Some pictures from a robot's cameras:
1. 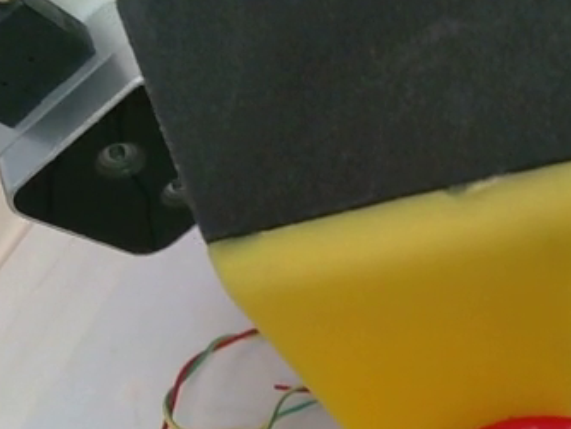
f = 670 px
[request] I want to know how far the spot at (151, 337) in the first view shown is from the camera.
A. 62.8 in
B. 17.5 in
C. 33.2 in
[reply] B
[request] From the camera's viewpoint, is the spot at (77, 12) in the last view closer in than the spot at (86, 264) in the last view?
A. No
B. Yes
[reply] B
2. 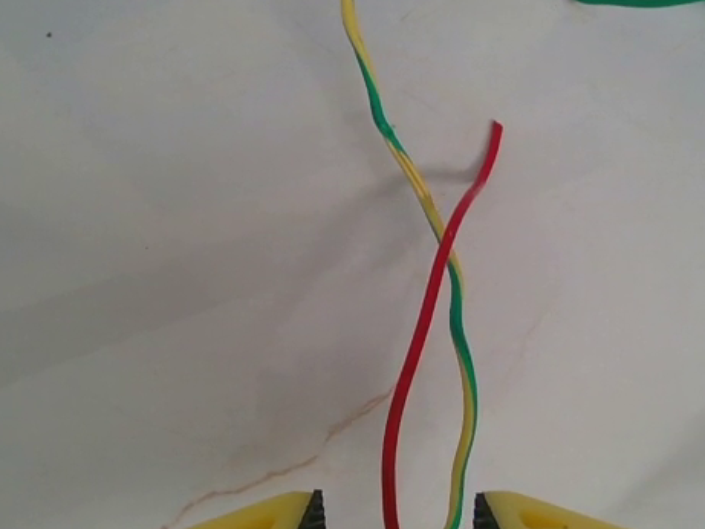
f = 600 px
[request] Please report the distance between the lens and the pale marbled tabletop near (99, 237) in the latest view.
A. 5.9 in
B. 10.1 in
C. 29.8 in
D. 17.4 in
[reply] A
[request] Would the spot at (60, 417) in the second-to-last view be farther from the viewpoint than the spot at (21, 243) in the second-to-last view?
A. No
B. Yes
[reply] A
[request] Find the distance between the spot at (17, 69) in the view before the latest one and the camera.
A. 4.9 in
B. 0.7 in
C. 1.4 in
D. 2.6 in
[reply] A
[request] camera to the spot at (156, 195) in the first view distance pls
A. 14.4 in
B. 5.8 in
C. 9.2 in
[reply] B
